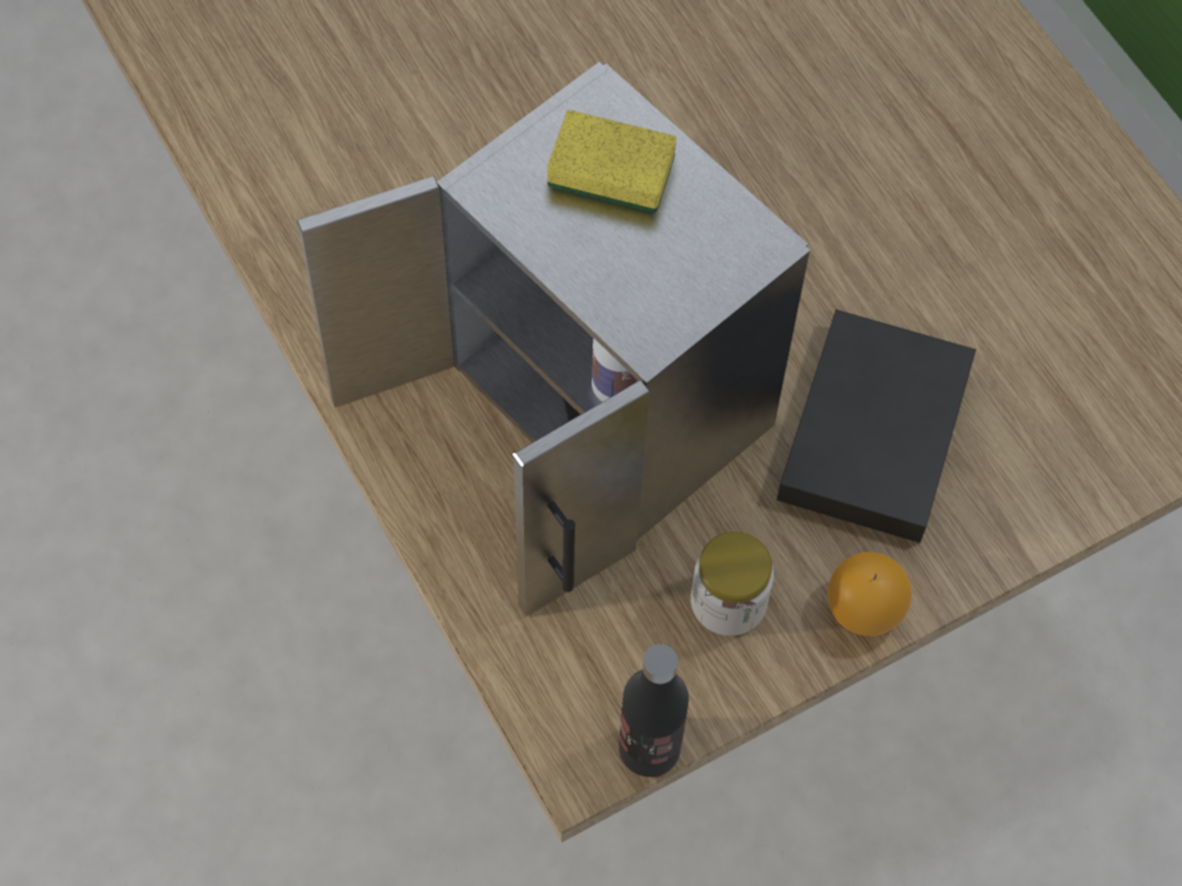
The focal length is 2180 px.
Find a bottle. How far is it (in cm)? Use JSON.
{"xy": [653, 715], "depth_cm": 194.8}
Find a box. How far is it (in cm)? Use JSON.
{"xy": [877, 425], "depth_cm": 221.5}
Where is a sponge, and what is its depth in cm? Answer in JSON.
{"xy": [611, 160], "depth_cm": 195.6}
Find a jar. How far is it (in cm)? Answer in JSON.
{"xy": [732, 584], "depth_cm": 207.4}
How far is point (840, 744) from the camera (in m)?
3.080
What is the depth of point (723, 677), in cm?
213.2
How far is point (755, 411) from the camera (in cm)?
217.7
